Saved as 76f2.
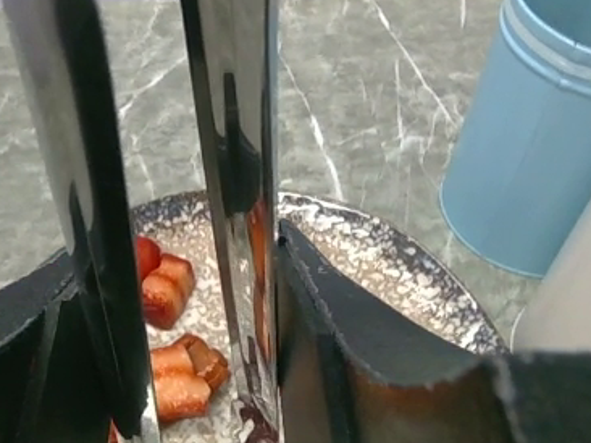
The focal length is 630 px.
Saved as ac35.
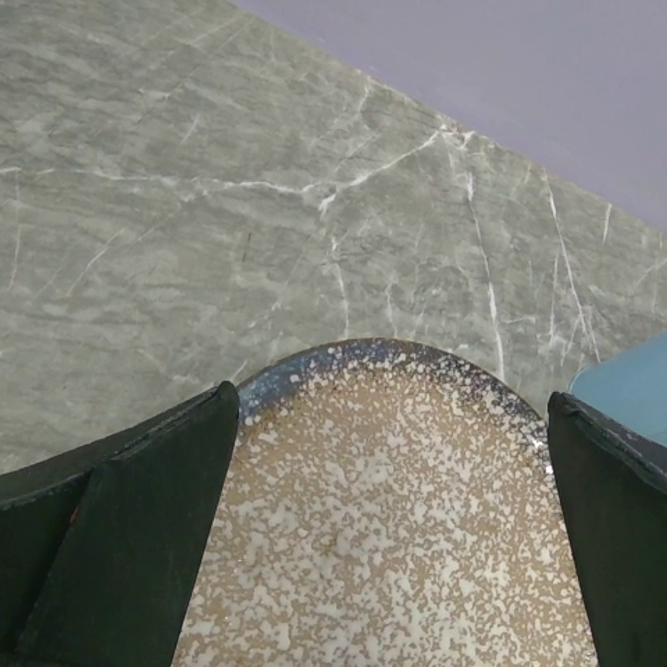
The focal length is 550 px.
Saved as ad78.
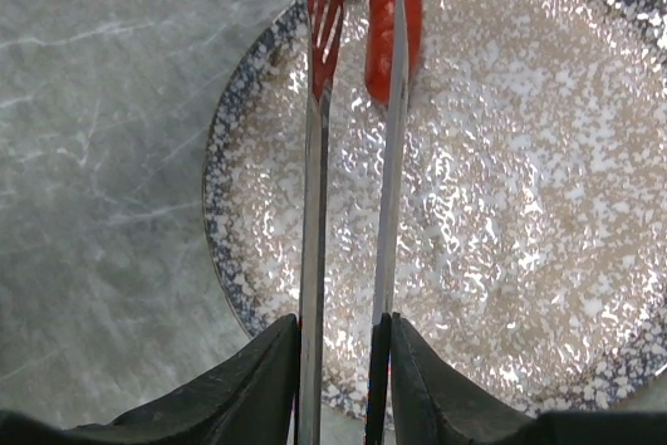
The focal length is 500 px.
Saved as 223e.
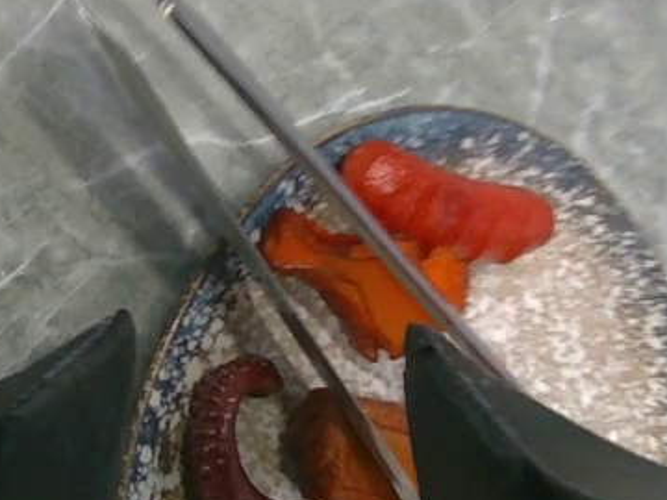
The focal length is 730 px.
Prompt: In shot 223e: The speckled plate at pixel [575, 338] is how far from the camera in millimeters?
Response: 295 mm

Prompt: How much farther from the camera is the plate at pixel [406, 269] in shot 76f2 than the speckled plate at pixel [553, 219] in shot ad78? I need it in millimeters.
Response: 102 mm

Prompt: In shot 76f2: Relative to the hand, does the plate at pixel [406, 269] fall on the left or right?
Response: Right

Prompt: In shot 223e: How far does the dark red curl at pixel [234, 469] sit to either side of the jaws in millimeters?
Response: Left: 9 mm

